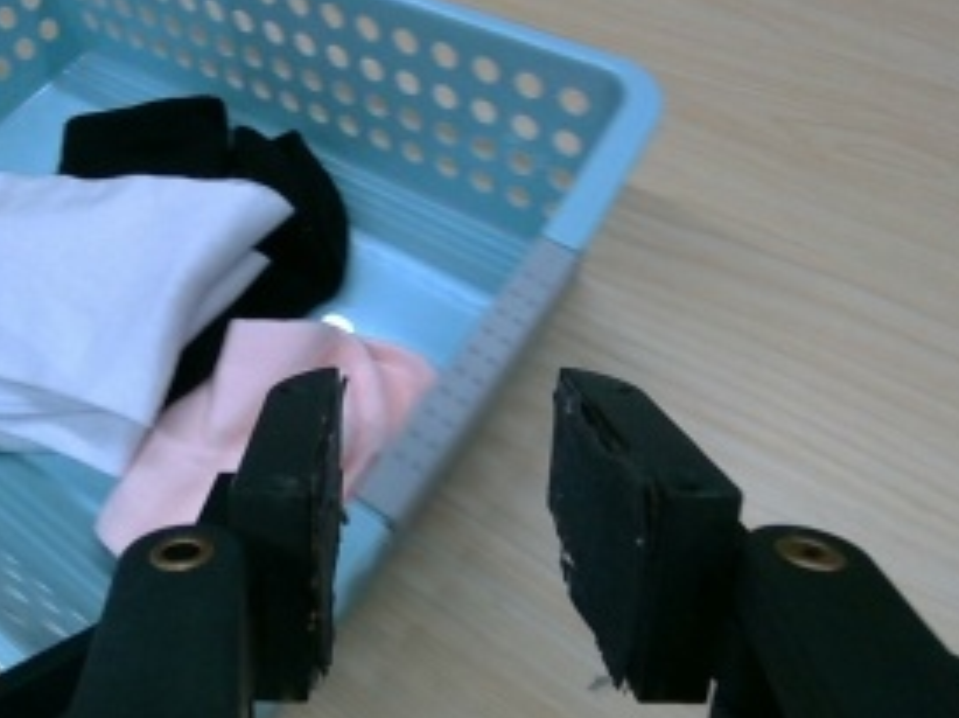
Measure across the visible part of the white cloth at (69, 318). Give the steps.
Physical size ≈ 9.9 cm
Endpoints: (63, 455), (76, 178)
Apparent size = √((76 - 63)² + (455 - 178)²) = 277 px
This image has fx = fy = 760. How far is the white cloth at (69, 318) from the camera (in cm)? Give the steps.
Depth = focal length · physical size / apparent size = 760 · 9.9 / 277 = 27.2 cm
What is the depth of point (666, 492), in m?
0.071
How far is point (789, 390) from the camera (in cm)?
24.6
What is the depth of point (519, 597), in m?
0.223
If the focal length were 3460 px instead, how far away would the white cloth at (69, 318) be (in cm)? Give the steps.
Depth = focal length · physical size / apparent size = 3460 · 9.9 / 277 = 123.7 cm
